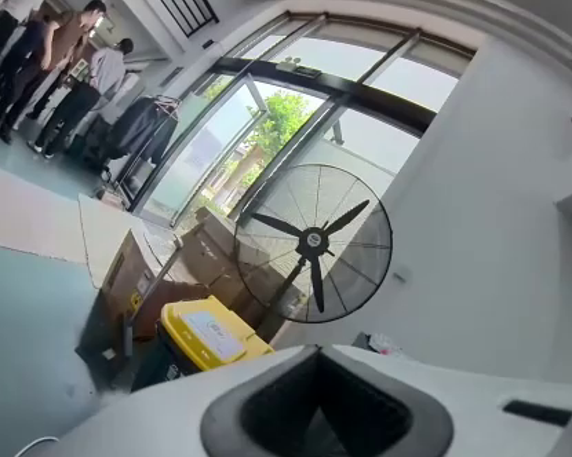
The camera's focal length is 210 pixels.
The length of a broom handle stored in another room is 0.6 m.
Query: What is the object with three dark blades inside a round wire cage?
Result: A fan
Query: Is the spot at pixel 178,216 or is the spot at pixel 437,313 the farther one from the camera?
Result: spot at pixel 178,216
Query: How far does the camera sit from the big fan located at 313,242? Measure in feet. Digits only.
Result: 3.0
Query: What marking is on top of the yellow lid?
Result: A pale rectangular label
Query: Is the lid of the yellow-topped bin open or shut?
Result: The lid of the bin is shut.
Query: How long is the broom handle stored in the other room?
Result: 0.6 m
